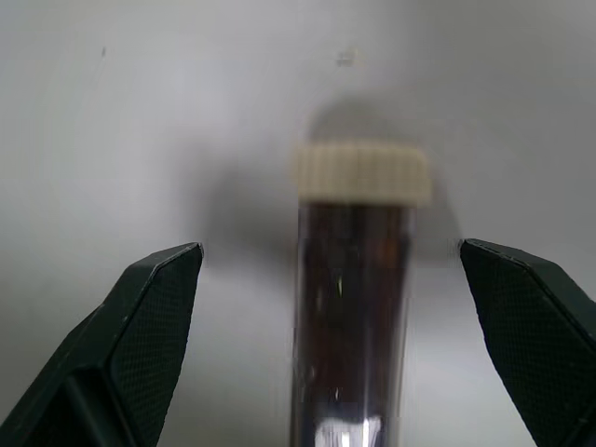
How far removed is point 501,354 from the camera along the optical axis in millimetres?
79

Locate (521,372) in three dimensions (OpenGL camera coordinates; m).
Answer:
(0.045, -0.030, -0.072)

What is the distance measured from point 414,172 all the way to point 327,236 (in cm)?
3.0

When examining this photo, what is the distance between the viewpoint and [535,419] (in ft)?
0.222

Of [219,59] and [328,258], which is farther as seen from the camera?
[219,59]

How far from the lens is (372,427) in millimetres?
84

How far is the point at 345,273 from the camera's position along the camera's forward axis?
8.0cm

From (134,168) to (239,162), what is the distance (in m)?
0.031

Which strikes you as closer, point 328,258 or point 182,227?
point 328,258

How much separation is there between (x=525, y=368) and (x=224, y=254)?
0.076 m

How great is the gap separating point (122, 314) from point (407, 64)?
3.52 inches

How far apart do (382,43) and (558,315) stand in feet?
0.249

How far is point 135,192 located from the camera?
0.352 feet

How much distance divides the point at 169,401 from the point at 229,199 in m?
0.053

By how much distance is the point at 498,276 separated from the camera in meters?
0.080

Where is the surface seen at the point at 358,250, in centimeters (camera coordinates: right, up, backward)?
(1.4, -0.6, -8.0)

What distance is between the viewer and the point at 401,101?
0.097m

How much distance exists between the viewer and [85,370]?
55mm

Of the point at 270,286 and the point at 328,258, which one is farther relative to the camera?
the point at 270,286

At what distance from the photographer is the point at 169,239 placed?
10.7 centimetres

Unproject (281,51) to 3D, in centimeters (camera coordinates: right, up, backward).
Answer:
(-0.3, 4.7, -10.1)
